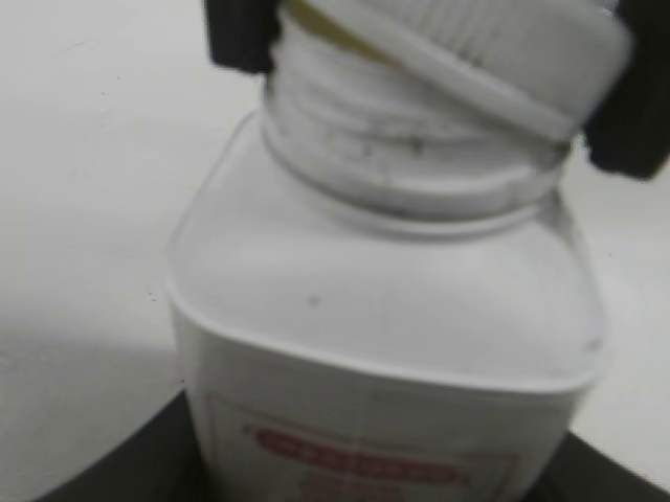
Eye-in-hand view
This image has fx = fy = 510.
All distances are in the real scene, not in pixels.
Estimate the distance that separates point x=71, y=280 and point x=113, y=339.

3.1 cm

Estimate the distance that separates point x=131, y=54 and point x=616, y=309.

29.7 cm

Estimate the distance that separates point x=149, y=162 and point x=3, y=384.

11.8 cm

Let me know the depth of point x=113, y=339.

16.3 cm

